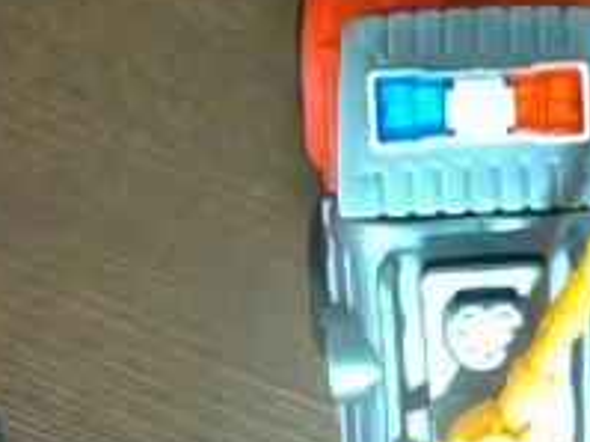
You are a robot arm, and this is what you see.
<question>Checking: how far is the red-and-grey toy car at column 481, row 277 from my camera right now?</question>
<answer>Around 13.2 cm.</answer>
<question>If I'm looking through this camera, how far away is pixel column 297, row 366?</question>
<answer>Around 21.8 cm.</answer>
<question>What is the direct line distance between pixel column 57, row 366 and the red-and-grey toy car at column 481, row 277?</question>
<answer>Around 12.3 cm.</answer>
